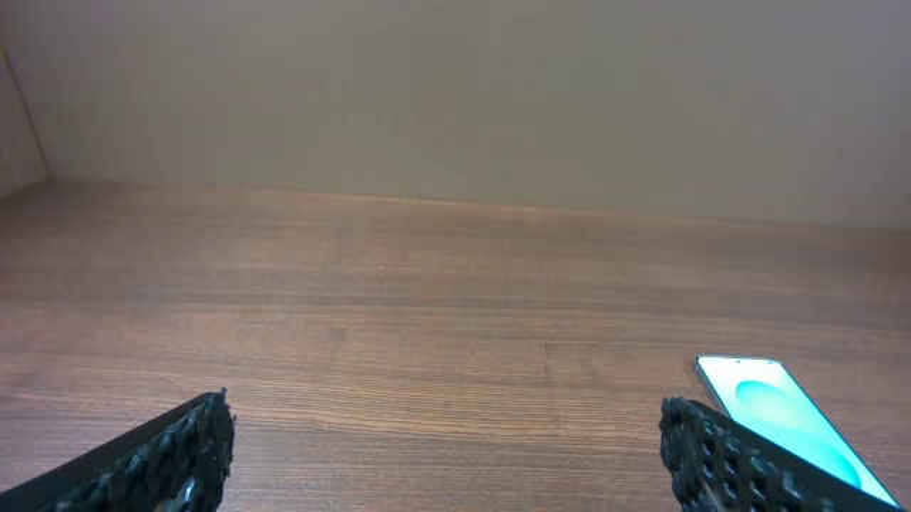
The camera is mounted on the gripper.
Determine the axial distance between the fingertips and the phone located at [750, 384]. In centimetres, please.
Roughly 19.6 cm

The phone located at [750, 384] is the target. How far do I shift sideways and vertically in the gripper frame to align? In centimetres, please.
22.2 cm right / 16.6 cm down

